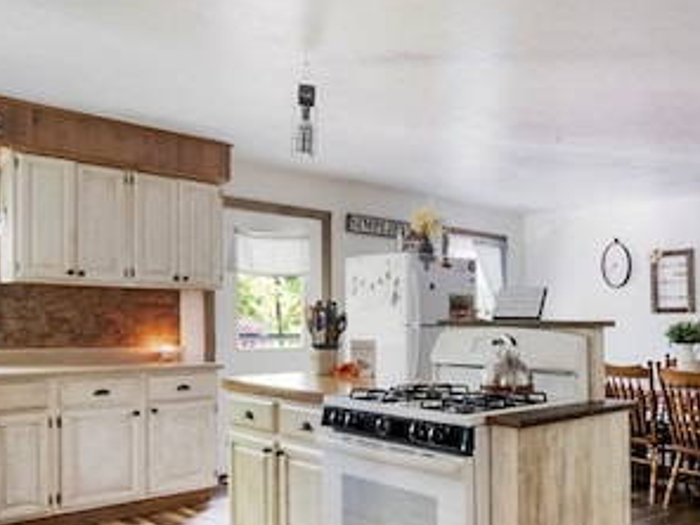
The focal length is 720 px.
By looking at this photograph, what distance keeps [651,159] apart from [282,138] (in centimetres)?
255

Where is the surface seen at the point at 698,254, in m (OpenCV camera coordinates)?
(3.15, -0.10, 6.13)

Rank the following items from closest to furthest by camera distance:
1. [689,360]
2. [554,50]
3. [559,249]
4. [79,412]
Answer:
[554,50] → [79,412] → [689,360] → [559,249]

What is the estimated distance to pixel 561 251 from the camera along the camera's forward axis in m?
7.40

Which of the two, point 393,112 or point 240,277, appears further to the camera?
point 240,277

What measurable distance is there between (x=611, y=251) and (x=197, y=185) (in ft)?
13.0

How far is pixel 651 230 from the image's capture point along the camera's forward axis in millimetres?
6564

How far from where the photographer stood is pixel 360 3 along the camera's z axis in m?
2.84

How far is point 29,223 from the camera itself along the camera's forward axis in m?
4.57

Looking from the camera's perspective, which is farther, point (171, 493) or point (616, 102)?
point (171, 493)

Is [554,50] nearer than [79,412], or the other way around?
[554,50]

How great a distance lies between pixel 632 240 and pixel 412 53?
4.26 metres

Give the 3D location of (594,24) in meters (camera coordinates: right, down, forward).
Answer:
(0.97, -0.94, 2.84)

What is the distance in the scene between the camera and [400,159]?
5348 millimetres

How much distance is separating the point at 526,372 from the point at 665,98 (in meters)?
1.99

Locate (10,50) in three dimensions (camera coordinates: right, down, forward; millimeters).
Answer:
(-1431, -901, 3688)

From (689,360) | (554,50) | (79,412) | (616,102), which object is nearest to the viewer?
(554,50)

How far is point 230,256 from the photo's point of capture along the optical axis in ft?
18.4

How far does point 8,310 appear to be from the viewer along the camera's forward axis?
15.9 ft

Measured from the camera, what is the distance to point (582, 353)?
242cm

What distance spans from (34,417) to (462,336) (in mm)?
2618

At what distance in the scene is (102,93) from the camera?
14.0 feet

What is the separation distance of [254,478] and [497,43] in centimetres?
218
